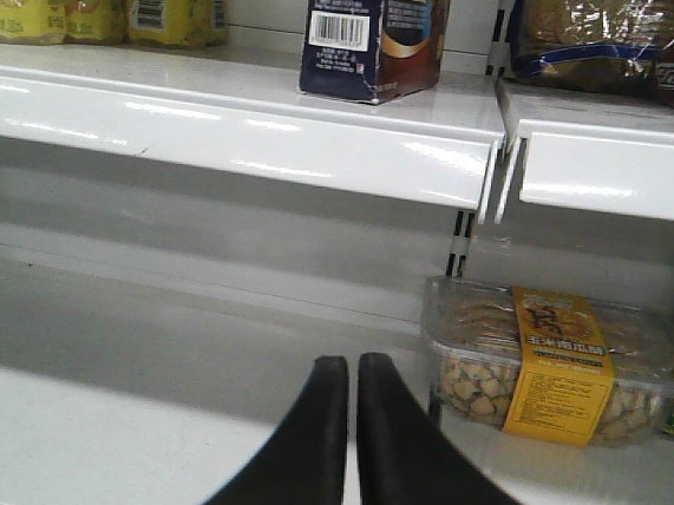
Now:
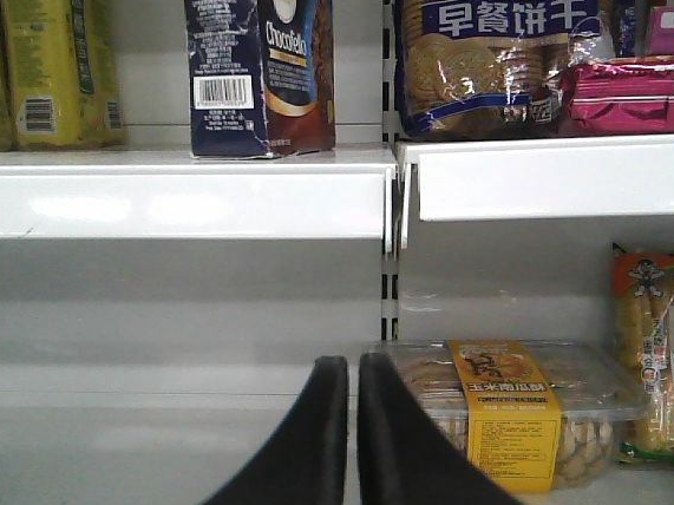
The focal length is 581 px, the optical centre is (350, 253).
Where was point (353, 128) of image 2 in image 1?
[457, 55]
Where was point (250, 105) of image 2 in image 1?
[364, 48]
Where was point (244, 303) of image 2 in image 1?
[320, 217]
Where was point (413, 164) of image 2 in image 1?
[523, 138]
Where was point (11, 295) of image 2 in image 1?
[106, 175]
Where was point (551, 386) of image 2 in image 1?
[610, 351]
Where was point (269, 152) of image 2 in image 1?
[375, 98]
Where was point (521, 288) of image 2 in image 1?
[599, 246]
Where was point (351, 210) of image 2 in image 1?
[450, 176]
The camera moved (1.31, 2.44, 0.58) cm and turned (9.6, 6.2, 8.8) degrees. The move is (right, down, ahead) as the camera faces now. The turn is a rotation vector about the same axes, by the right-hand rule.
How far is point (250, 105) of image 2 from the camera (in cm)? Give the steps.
In image 1: (364, 48)
Lens distortion: small
Corrected for the turn = (364, 48) rotated by (-9.6, -6.2, -8.8) degrees = (279, 156)
Disparity in y = 156 − 105 = 51 px
Pixels from centre = 156 − 253 = -97 px
Depth = (focal length × move down − pixels from centre × move ahead) ÷ disparity = (581 × 2.44 − (-97) × 0.58) ÷ 51 = (1417.64 − (-56.26)) ÷ 51 = 1473.9 ÷ 51 = 28.9 cm
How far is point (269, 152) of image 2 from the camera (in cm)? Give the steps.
In image 1: (375, 98)
Lens distortion: small
Corrected for the turn = (375, 98) rotated by (-9.6, -6.2, -8.8) degrees = (296, 201)
Disparity in y = 201 − 152 = 49 px
Pixels from centre = 201 − 253 = -52 px
Depth = (focal length × move down − pixels from centre × move ahead) ÷ disparity = (581 × 2.44 − (-52) × 0.58) ÷ 49 = (1417.64 − (-30.16)) ÷ 49 = 1447.8 ÷ 49 = 29.5 cm
